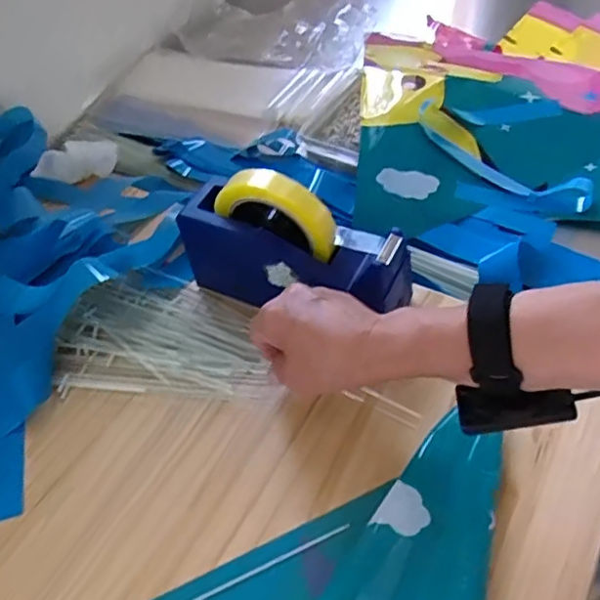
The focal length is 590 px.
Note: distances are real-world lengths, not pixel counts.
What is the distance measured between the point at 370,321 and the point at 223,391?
0.177 metres

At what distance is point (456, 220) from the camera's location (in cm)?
65.7

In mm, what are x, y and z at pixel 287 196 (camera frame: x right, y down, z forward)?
(-10, -81, 465)

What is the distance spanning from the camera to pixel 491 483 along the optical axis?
430 millimetres

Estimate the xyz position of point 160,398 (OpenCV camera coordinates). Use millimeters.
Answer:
(-120, 84, 508)

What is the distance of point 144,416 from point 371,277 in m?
0.227

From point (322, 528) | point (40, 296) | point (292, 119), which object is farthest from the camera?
point (292, 119)

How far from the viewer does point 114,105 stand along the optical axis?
878mm

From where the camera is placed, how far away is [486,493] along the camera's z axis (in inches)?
16.72

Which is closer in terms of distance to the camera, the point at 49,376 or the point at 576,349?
the point at 576,349

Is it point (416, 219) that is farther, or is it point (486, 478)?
point (416, 219)

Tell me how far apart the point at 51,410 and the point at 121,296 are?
0.412 ft

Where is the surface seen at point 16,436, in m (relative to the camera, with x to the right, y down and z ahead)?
(-0.244, 0.117, 0.507)

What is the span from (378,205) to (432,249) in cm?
7.8

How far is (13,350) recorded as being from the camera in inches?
21.41

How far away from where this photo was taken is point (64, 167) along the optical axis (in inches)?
27.00

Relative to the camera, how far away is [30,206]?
649 mm

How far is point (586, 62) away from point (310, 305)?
656 millimetres

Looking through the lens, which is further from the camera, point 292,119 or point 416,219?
point 292,119

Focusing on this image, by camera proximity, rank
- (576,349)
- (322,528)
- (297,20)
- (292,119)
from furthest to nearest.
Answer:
(297,20) > (292,119) > (322,528) > (576,349)

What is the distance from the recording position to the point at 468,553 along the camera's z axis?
400 millimetres

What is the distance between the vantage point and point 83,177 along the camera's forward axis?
692mm

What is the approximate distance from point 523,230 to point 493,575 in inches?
14.91
